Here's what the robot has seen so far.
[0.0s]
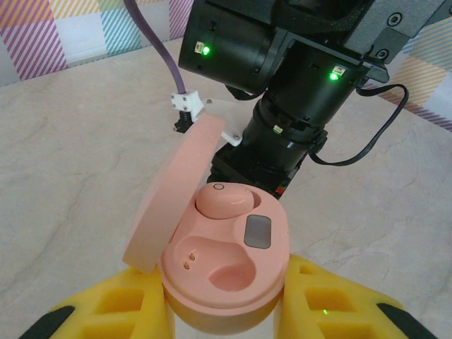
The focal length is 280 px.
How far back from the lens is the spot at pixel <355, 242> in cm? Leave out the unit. 34.3
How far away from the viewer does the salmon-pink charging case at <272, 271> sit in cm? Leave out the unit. 7.5
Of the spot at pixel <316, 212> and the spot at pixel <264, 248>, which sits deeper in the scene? spot at pixel <316, 212>
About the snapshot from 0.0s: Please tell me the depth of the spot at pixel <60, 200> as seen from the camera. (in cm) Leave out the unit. 32.8
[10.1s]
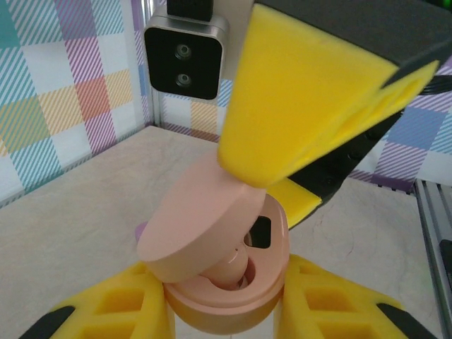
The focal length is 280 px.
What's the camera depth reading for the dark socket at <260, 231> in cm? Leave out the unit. 9.0
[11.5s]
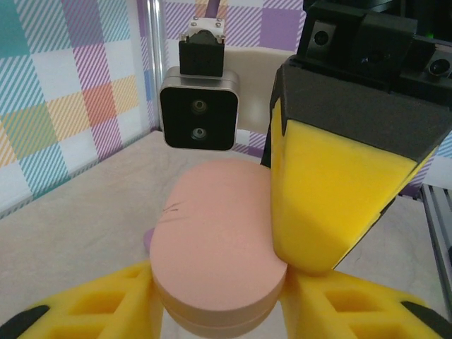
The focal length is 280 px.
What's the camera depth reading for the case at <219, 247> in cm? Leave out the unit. 7.6
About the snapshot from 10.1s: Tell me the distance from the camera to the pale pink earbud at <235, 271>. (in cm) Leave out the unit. 7.6
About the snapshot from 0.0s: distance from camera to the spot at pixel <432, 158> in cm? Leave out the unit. 48.5
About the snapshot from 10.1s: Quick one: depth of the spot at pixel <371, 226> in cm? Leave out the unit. 50.6
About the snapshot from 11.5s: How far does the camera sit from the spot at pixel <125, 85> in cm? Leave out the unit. 72.9
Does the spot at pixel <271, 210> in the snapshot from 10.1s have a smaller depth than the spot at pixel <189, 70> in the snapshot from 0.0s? yes
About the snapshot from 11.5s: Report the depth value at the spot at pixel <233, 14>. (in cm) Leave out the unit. 66.6
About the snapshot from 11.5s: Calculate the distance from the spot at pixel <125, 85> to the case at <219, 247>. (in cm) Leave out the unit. 74.3
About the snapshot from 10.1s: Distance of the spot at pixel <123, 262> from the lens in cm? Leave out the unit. 41.6
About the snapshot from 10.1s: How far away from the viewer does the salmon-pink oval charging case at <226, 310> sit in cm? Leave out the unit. 6.9
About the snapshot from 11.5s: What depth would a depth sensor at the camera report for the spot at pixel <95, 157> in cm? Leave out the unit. 69.0
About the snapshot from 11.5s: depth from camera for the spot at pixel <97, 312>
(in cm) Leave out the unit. 6.9
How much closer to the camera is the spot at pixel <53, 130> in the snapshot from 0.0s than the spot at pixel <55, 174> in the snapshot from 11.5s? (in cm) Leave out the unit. 19.3
